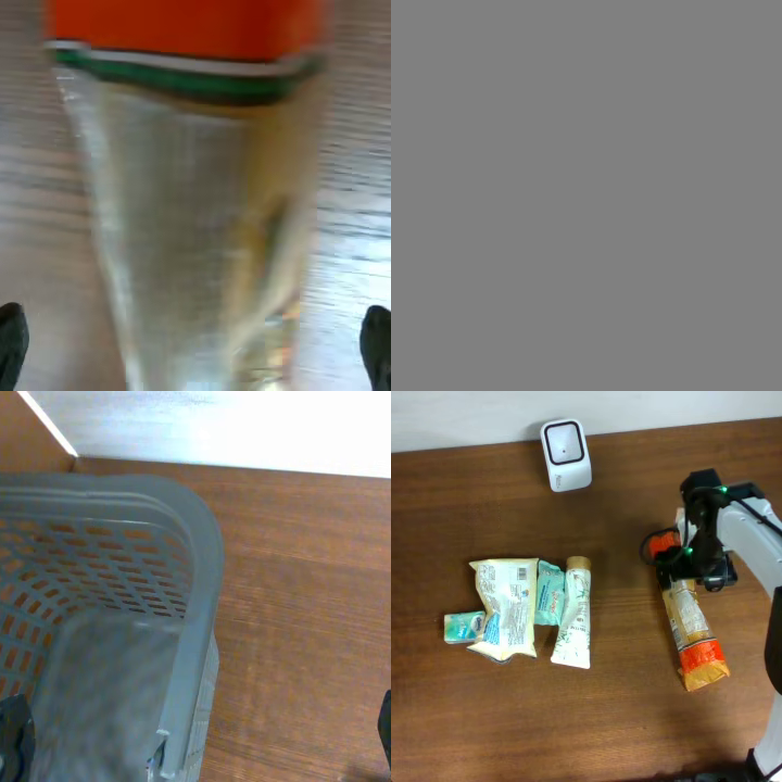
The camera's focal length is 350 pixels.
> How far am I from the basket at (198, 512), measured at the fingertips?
around 15.7 cm
